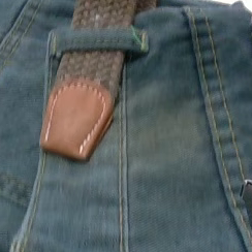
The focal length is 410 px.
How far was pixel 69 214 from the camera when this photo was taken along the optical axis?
0.175m

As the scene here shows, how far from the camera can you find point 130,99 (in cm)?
22.0

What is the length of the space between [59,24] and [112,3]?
36 millimetres

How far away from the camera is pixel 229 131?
0.717 feet

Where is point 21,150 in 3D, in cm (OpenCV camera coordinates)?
(-5.2, 1.2, 19.9)

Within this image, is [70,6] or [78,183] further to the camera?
[70,6]

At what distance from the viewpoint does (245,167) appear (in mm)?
210

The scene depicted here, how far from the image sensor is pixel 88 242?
0.165 m

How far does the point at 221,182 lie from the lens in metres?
0.202

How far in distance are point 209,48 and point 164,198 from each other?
0.323 ft

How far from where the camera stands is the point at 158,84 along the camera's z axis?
22.7 centimetres

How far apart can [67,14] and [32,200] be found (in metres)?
0.125

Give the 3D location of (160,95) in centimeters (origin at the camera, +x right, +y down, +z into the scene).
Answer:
(1.8, -1.6, 22.5)

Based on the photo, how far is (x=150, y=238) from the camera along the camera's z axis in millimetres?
174

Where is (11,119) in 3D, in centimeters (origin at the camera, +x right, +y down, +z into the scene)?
(-6.0, -0.3, 20.9)

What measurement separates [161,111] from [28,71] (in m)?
0.077

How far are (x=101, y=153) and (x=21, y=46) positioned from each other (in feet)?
0.282

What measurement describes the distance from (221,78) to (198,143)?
0.044 metres

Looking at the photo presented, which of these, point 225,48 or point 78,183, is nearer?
point 78,183

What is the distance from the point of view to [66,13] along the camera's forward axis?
0.253 meters
